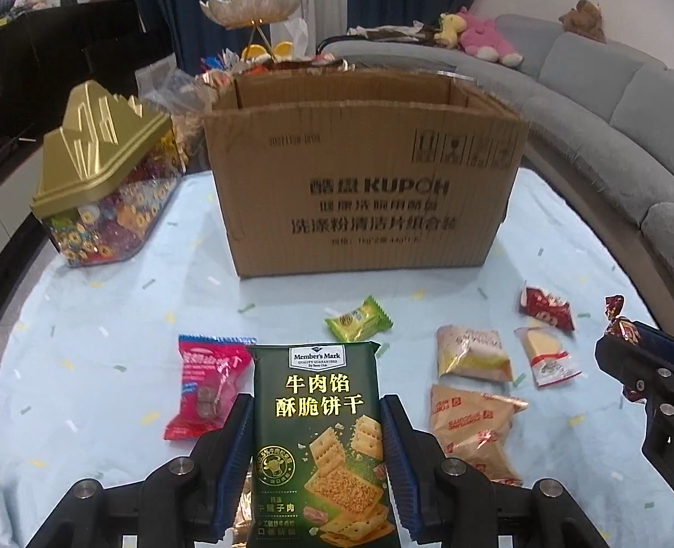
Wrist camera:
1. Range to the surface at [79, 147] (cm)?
24.4 centimetres
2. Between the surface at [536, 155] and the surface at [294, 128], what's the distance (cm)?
128.9 centimetres
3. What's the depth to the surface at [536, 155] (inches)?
44.0 inches
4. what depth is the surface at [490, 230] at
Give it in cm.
27.4 centimetres
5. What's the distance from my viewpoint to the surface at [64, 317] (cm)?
25.7 centimetres
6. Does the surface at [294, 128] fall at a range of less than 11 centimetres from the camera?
No
